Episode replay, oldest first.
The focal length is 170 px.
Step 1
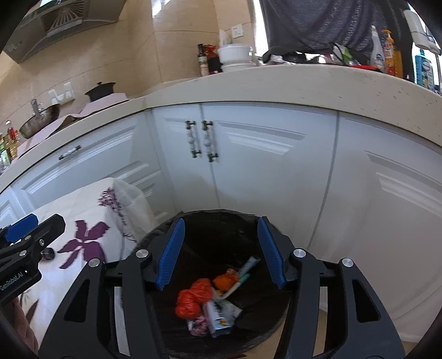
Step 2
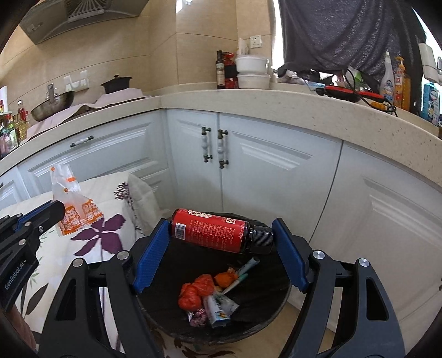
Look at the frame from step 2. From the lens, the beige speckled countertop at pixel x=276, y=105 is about eleven inches away.
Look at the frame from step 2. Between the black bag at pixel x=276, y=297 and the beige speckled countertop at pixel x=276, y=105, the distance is thirteen inches.
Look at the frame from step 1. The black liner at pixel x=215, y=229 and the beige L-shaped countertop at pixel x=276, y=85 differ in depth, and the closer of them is the beige L-shaped countertop.
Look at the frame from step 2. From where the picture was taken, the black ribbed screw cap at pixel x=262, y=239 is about four inches away.
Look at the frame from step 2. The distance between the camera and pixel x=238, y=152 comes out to eighteen inches.
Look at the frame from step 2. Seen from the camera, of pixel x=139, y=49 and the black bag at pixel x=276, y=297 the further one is pixel x=139, y=49.
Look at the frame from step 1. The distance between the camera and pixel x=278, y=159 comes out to thirteen inches.
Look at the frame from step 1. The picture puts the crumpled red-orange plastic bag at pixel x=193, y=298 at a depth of ten inches.
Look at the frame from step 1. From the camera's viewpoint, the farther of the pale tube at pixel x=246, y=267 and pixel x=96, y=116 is pixel x=96, y=116.
